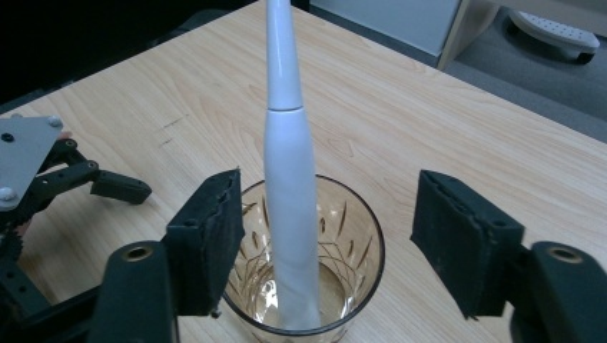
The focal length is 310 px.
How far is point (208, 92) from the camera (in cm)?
35.8
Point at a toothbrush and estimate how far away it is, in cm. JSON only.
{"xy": [287, 139], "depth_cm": 12.9}
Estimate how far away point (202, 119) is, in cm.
33.0
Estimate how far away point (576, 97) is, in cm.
122.6
